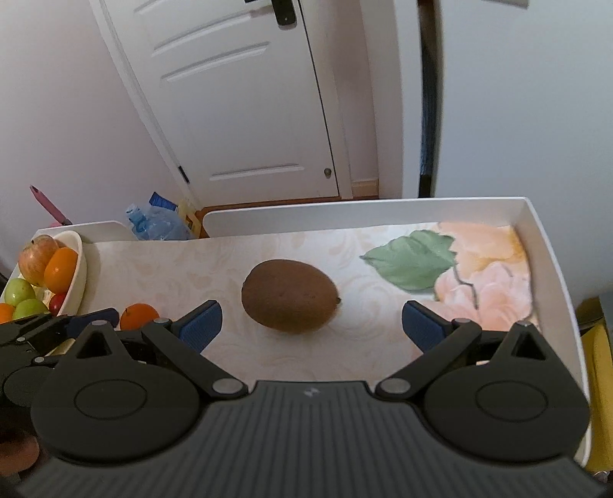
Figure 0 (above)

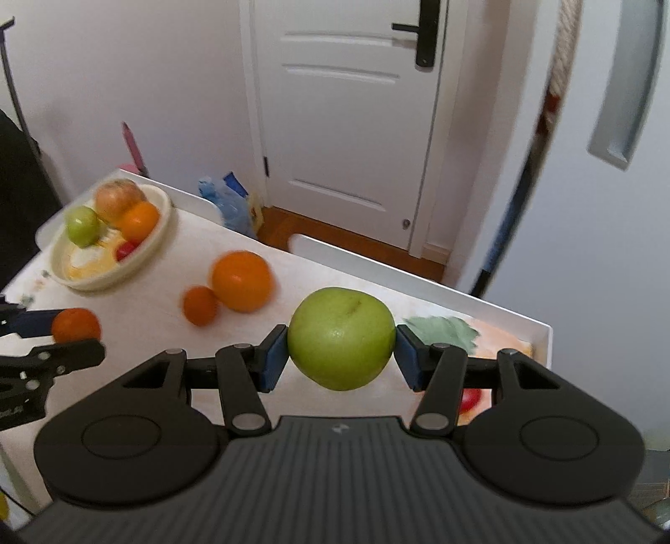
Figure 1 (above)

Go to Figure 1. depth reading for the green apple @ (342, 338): 4.5 inches
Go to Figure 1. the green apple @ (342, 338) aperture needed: 1.7 inches
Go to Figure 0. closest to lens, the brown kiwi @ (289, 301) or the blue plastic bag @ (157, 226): The brown kiwi
